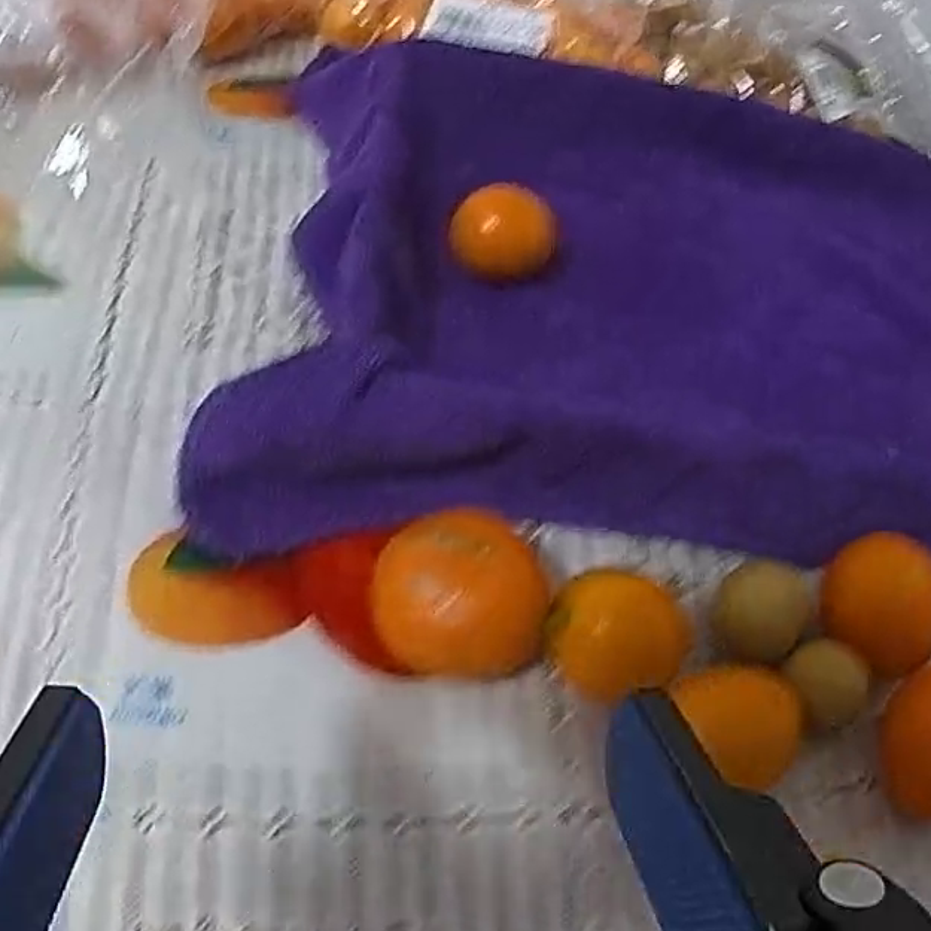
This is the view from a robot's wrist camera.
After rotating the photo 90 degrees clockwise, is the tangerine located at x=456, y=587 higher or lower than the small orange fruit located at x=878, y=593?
higher
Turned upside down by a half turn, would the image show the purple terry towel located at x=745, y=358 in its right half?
no
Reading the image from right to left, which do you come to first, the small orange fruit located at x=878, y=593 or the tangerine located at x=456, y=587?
the small orange fruit
